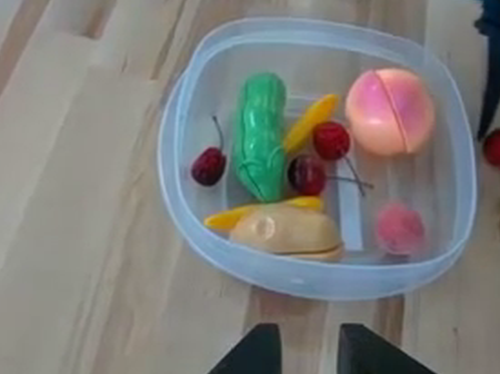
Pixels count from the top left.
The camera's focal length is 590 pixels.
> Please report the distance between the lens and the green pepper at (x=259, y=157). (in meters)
0.328m
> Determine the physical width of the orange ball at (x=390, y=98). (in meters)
0.052m
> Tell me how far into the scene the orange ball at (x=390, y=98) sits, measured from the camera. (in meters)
0.339m
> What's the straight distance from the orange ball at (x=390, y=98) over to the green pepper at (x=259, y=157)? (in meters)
0.084m
